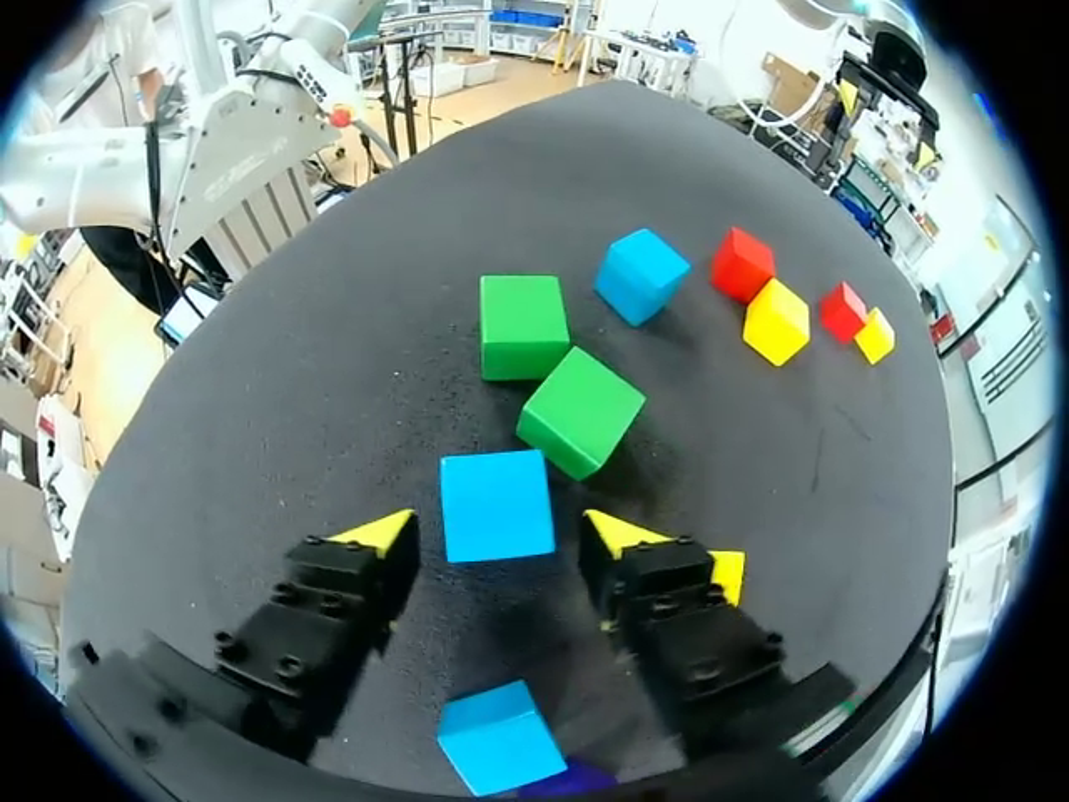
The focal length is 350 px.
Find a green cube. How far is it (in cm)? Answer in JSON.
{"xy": [577, 416], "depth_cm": 10.6}
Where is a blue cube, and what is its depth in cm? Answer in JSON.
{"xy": [495, 493], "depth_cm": 9.3}
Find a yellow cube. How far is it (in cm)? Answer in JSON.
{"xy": [777, 316], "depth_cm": 14.0}
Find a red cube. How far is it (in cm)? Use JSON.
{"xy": [744, 263], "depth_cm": 15.6}
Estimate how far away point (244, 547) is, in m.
0.101
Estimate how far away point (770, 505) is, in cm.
12.6
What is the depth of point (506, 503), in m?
0.092
